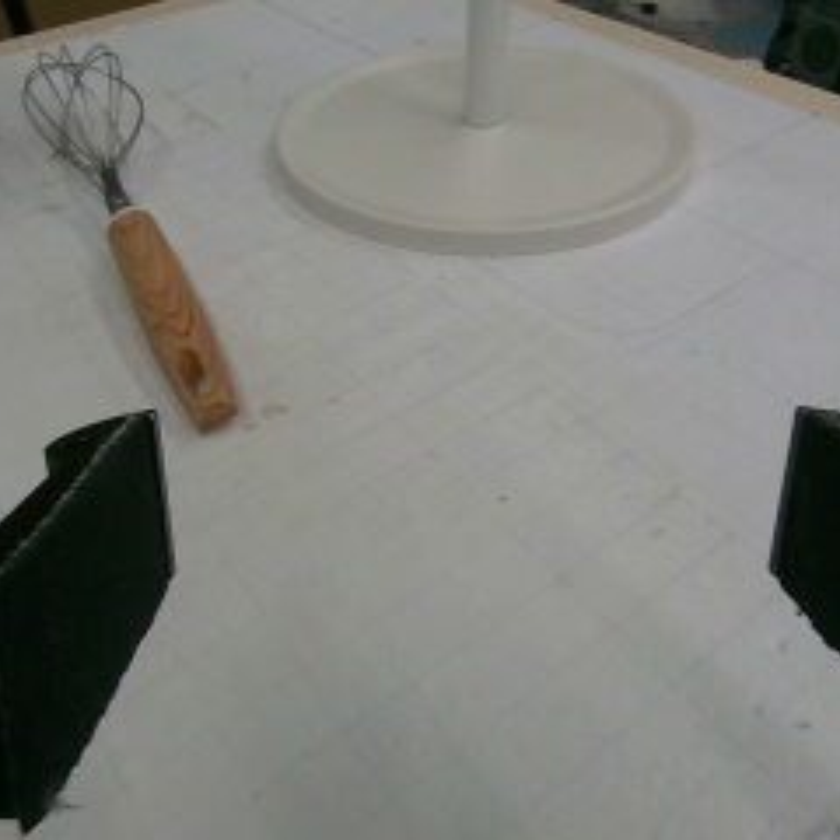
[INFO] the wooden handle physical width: 2.2 cm
